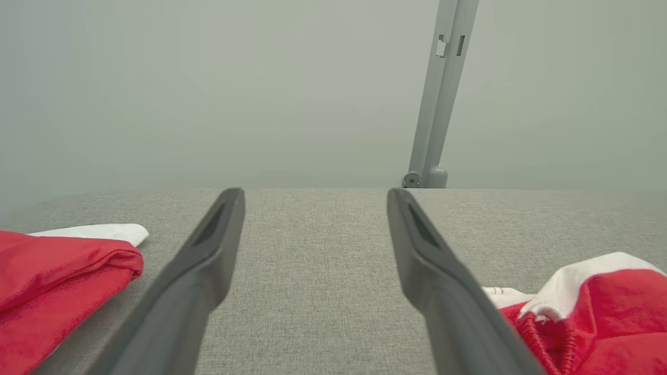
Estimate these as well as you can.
<question>Give the depth of point (x=526, y=151) relative to the camera. Tell me briefly.</question>
<answer>Its depth is about 75.6 centimeters.</answer>
<question>What is the depth value of point (x=288, y=235)? Tell me briefly.</question>
<answer>Roughly 32.2 centimeters from the viewpoint.</answer>
<question>Depth to point (x=137, y=338), please. Tell me briefly.</question>
<answer>Maybe 5.9 centimeters.</answer>
<question>distance between point (x=288, y=235) and point (x=526, y=151)? Tell me briefly.</question>
<answer>Close to 62.2 centimeters.</answer>
<question>quick q: point (x=362, y=56) farther from cam than point (x=37, y=333)?</question>
<answer>yes</answer>
<question>Estimate the distance between the camera and point (x=257, y=240). Tell me briefly.</question>
<answer>31.3 centimeters or so.</answer>
<question>how far away is point (x=44, y=243) from the camera in this shot
Tell me briefly.</question>
<answer>Estimated at 21.8 centimeters.</answer>
